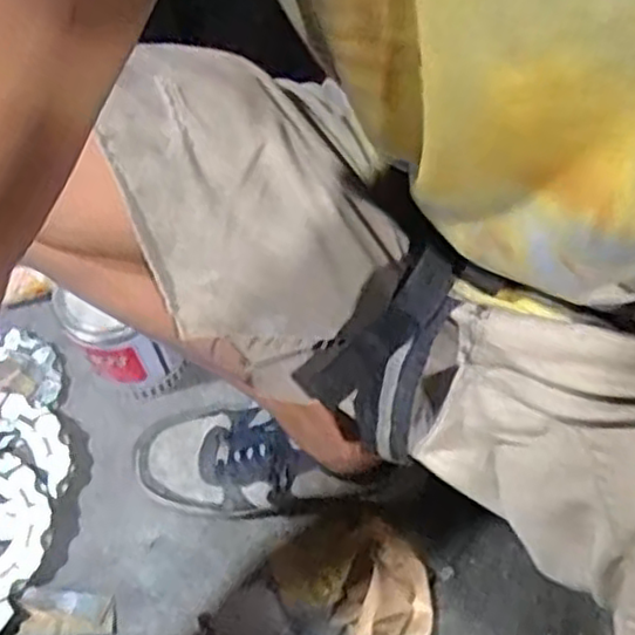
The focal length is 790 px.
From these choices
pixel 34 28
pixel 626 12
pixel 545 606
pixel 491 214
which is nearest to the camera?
pixel 626 12

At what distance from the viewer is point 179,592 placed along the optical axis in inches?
27.72

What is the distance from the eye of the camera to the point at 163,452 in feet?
2.366

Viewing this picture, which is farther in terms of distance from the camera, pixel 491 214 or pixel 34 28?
pixel 491 214

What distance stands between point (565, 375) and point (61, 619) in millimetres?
500

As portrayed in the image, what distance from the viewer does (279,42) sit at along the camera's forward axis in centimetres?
57.3

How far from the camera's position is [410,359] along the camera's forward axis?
46.1 centimetres

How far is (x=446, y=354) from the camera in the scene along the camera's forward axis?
471mm

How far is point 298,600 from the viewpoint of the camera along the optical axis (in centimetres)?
69.0

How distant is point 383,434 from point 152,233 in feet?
0.660

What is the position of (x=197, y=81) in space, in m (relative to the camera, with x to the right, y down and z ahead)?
(-0.075, -0.146, 0.493)

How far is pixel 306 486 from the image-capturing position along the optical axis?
0.666 meters

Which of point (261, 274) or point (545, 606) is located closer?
point (261, 274)

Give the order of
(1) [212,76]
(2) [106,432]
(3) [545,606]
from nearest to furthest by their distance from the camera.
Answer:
(1) [212,76] < (3) [545,606] < (2) [106,432]

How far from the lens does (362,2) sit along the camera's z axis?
27.0 centimetres

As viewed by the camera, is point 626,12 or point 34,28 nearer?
point 626,12

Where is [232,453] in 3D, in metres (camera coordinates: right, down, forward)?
(-0.076, 0.122, 0.706)

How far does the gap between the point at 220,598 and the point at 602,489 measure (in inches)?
15.39

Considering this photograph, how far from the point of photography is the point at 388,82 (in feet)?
1.004

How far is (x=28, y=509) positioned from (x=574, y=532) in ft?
1.591

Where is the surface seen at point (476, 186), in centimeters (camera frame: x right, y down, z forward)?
(6.6, -5.5, 33.4)

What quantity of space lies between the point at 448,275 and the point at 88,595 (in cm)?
46.7

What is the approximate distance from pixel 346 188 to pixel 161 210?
11.5cm
